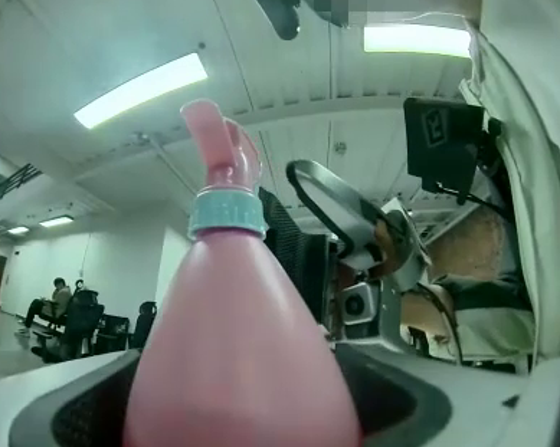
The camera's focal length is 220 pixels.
Q1. What's the distance from my viewpoint to the point at (49, 312)?
A1. approximately 166 centimetres

Q2. What's the distance from my viewpoint to the point at (113, 326)?
A2. approximately 207 centimetres

Q3. What's the distance from my viewpoint to the point at (184, 210)?
A3. approximately 314 centimetres

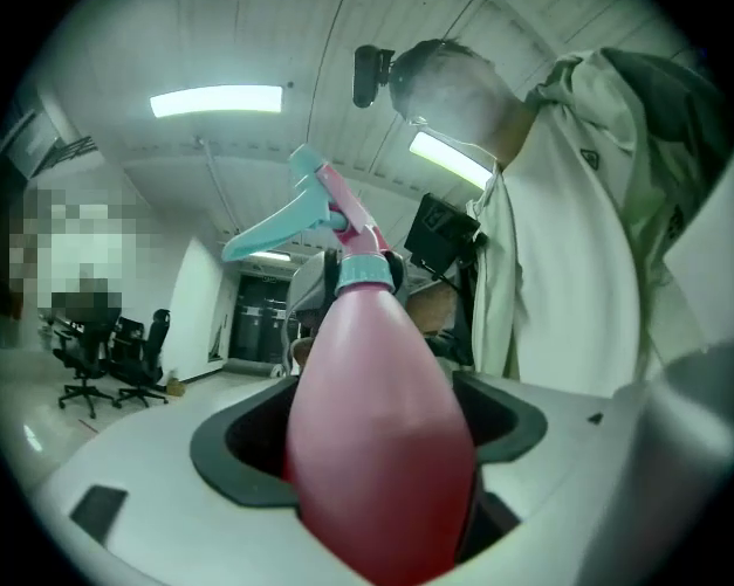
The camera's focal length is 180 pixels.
Q4. What's the distance from my viewpoint to the point at (292, 147)?
A4. approximately 123 centimetres

Q5. What's the distance from my viewpoint to the point at (322, 215)?
A5. approximately 11 centimetres

Q6. What's the distance from my viewpoint to the point at (473, 158)?
A6. approximately 93 centimetres

